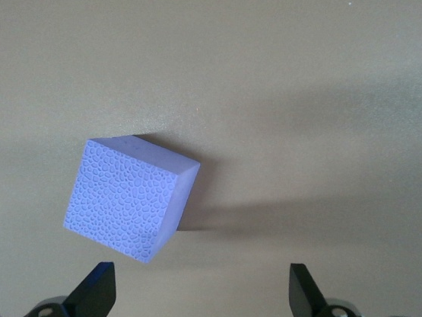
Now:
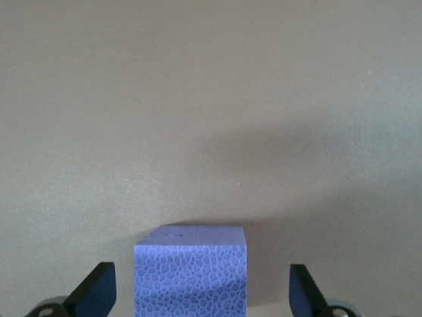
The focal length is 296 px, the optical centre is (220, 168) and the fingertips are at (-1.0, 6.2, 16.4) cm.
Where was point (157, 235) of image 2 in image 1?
[118, 140]
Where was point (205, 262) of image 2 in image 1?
[138, 175]
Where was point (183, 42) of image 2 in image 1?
out of view
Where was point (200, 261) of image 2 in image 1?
[135, 173]
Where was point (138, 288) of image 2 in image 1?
[79, 175]
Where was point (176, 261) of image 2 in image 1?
[115, 165]
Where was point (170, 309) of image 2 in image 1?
[100, 202]
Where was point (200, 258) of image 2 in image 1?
[135, 171]
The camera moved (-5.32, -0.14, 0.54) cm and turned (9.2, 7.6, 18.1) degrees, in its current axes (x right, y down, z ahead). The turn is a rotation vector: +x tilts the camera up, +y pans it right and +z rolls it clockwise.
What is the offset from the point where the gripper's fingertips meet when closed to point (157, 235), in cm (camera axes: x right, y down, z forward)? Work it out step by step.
Same point in image 1: (118, 140)
Lens distortion: small
With the camera's turn undone = (118, 140) rotated by (-9.2, -7.6, -18.1) degrees = (75, 228)
Disparity in x = 75 − 157 = -82 px
Pixels from centre = 75 − 220 = -145 px
Depth = (focal length × move right − pixels from centre × move ahead) / disparity = (296 × (-5.32) − (-145) × 0.54) / (-82) = (-1574.72 − (-78.3)) / (-82) = -1496.42 / (-82) = 18.2 cm
Right of the camera = (x − centre x) × depth / focal length = (157 − 220) × 18.2 / 296 = -3.9 cm
Down from the camera = (y − centre y) × depth / focal length = (235 − 168) × 18.2 / 296 = 4.1 cm
From the fingertips = (right, down, depth) − fingertips = (-3.9, 4.1, 18.2) − (-1.0, 6.2, 16.4) = (-2.9, -2.1, 1.8) cm
Between the fingers? no
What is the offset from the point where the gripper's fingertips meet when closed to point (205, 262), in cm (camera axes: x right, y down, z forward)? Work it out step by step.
Same point in image 1: (138, 175)
Lens distortion: small
With the camera's turn undone = (138, 175) rotated by (-9.2, -7.6, -18.1) degrees = (106, 258)
Disparity in x = 106 − 205 = -99 px
Pixels from centre = 106 − 220 = -114 px
Depth = (focal length × move right − pixels from centre × move ahead) / disparity = (296 × (-5.32) − (-114) × 0.54) / (-99) = (-1574.72 − (-61.56)) / (-99) = -1513.16 / (-99) = 15.3 cm
Right of the camera = (x − centre x) × depth / focal length = (205 − 220) × 15.3 / 296 = -0.8 cm
Down from the camera = (y − centre y) × depth / focal length = (262 − 168) × 15.3 / 296 = 4.9 cm
From the fingertips = (right, down, depth) − fingertips = (-0.8, 4.9, 15.3) − (-1.0, 6.2, 16.4) = (0.2, -1.3, -1.1) cm
Between the fingers? maybe
